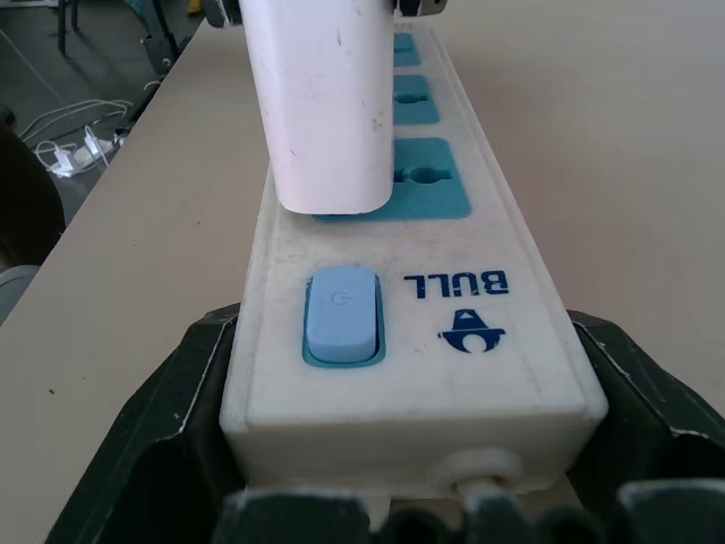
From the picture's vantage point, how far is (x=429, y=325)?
70 millimetres

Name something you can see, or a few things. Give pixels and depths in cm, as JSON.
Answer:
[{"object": "charger", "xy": [318, 103], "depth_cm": 6.9}, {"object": "pale blue rocker switch", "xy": [341, 313], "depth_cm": 6.9}]

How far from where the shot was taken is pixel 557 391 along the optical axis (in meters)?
0.062

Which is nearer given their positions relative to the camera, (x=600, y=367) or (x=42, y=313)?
(x=600, y=367)

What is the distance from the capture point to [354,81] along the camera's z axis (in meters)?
0.067

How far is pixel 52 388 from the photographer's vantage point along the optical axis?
0.109 metres

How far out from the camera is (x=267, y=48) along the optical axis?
66 mm

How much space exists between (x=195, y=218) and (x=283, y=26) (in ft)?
0.347

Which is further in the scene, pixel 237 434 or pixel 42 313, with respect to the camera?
pixel 42 313

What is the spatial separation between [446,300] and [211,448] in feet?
0.136

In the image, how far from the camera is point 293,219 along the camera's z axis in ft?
0.291

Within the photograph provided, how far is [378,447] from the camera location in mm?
65

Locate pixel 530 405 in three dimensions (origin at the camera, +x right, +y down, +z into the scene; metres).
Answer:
(0.024, 0.018, 0.061)

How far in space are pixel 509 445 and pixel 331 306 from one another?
0.033 meters

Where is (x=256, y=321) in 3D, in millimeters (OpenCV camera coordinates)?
(-16, 8, 72)

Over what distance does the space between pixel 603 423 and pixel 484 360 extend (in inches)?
0.78

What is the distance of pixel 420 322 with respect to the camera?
7.1 cm
